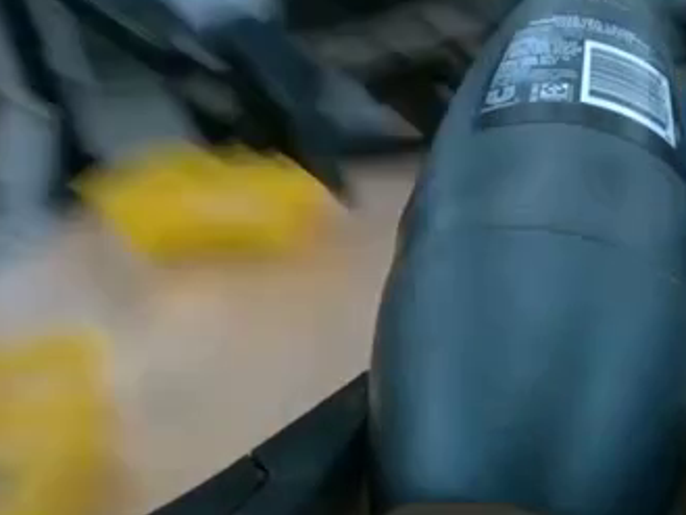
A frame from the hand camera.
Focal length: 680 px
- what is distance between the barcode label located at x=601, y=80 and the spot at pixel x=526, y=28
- Close to 21 mm.
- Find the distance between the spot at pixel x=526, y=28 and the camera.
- The spot at pixel x=526, y=28 sits about 112 mm away.
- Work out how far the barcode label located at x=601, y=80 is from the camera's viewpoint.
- Looks like 96 mm.
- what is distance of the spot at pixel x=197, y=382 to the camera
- 359 mm, roughly.
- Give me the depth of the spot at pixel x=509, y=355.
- About 72 mm.
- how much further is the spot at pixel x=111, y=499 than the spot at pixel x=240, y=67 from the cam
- It's 45 mm deeper.
